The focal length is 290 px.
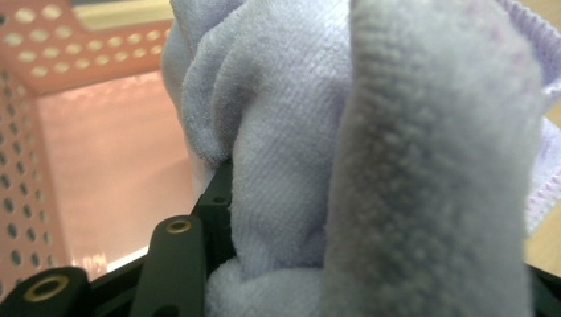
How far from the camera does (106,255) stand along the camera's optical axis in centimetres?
20.7

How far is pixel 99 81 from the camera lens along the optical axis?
25.7 cm

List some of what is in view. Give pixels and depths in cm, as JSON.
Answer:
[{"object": "basket wall", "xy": [27, 132], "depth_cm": 20.7}, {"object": "towel", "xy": [371, 151], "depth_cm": 5.6}]

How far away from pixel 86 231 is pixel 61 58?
139mm

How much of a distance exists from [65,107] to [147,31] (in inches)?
3.76

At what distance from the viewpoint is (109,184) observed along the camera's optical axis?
0.741 ft

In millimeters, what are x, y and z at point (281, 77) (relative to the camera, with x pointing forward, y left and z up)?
(75, 0, 21)

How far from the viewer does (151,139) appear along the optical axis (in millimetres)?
247

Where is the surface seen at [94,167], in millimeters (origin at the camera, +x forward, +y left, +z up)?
(228, 148, -7)

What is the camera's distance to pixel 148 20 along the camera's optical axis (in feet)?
0.77

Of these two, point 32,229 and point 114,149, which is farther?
point 114,149

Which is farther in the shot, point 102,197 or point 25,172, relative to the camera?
point 102,197

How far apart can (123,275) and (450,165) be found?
3.09 inches

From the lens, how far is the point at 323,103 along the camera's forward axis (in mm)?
72

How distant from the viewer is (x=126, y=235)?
8.45 inches

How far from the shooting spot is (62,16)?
204mm

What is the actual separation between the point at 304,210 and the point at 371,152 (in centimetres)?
2.6

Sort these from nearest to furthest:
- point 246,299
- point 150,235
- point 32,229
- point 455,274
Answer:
point 455,274 < point 246,299 < point 32,229 < point 150,235
